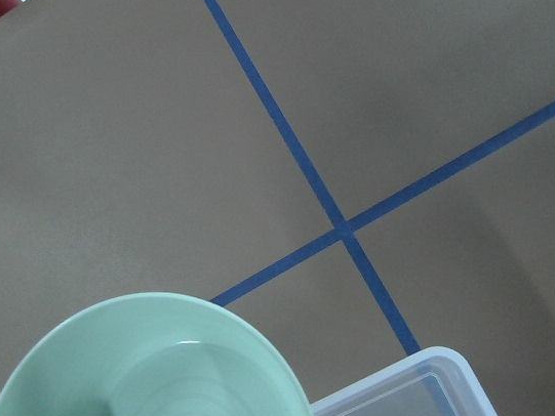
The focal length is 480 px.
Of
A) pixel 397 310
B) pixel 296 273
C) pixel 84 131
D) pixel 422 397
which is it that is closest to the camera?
pixel 422 397

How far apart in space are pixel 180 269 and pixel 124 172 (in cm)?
10.2

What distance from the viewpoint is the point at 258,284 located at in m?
0.348

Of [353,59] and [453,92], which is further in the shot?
[353,59]

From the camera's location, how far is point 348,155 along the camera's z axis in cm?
35.5

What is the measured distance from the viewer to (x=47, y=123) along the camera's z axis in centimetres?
44.4

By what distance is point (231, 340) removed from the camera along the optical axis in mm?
204

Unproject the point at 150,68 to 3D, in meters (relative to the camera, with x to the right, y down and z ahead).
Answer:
(-0.113, -0.124, 0.428)

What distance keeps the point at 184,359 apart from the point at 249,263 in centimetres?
14.5

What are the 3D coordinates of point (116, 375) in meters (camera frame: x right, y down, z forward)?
(-0.071, 0.075, 0.212)

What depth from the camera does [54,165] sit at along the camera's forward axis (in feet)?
1.407

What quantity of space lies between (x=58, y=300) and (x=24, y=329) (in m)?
0.038

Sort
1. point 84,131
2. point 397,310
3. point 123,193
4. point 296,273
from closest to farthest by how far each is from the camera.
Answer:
point 397,310
point 296,273
point 123,193
point 84,131

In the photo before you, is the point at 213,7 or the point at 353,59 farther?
the point at 213,7

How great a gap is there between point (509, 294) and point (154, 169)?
282 mm

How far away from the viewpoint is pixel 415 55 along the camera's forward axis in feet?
1.184

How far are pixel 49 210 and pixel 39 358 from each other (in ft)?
0.825

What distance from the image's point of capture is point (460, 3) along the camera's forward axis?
36.2 cm

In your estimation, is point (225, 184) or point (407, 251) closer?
point (407, 251)

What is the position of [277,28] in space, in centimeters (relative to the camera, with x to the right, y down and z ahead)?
(0.0, -15.0, 40.2)

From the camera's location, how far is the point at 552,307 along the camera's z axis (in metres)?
0.292

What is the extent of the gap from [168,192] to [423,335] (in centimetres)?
22.2

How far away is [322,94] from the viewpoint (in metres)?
0.374
